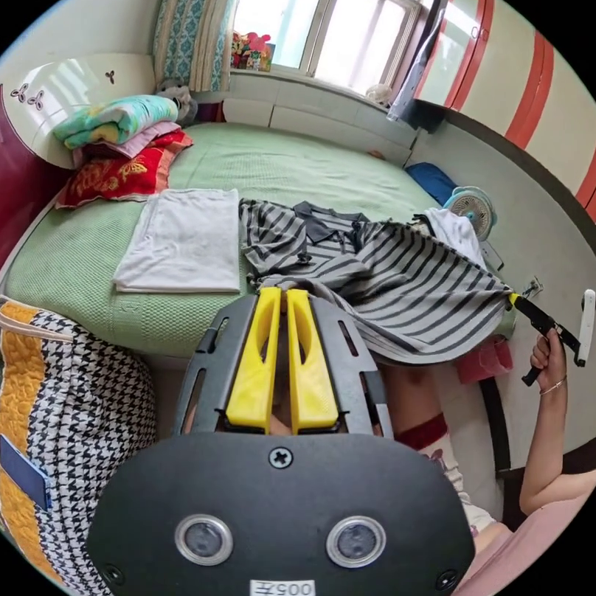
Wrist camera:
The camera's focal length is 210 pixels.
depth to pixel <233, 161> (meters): 0.813
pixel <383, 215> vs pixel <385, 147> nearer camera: pixel <383, 215>
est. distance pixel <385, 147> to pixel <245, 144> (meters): 1.445
